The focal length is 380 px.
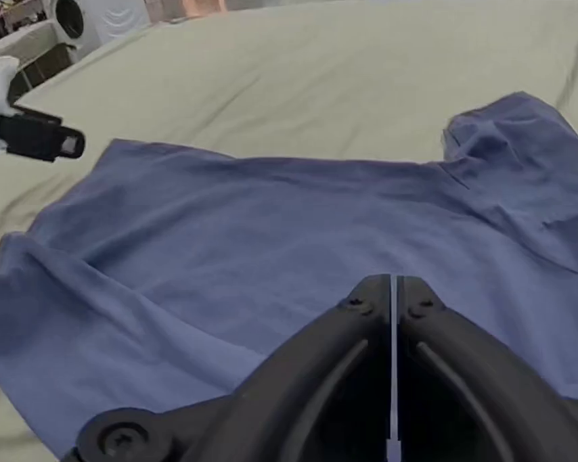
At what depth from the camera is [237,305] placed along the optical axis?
0.968 feet

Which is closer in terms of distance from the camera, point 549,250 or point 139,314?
point 549,250

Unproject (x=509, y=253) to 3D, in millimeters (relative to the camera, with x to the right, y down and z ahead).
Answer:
(151, 23, 241)

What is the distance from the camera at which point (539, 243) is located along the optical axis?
0.236 meters

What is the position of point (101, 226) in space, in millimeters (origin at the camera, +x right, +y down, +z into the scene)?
(-202, 6, 398)

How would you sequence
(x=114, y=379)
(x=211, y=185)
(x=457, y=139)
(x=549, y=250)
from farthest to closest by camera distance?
1. (x=211, y=185)
2. (x=457, y=139)
3. (x=114, y=379)
4. (x=549, y=250)

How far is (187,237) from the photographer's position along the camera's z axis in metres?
0.354

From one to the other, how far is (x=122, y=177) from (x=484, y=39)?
1.929ft

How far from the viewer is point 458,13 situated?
0.644m

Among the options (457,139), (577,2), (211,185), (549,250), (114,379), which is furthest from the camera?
(577,2)

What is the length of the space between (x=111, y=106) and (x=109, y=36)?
2.273m

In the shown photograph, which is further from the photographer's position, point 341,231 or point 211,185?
point 211,185

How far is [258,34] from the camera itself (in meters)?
0.785

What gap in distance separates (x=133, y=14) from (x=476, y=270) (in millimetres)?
3107

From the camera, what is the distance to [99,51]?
1.091 meters

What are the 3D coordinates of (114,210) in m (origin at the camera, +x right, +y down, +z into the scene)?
(-0.194, -0.012, 0.410)

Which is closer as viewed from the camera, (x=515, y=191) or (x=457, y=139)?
(x=515, y=191)

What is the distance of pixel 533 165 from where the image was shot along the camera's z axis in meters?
0.278

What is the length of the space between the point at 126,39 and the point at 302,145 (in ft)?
3.368

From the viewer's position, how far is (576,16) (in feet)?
1.703

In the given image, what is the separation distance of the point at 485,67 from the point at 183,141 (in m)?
0.437

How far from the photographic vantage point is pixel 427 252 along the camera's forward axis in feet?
0.887

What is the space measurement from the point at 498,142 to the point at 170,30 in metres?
1.075
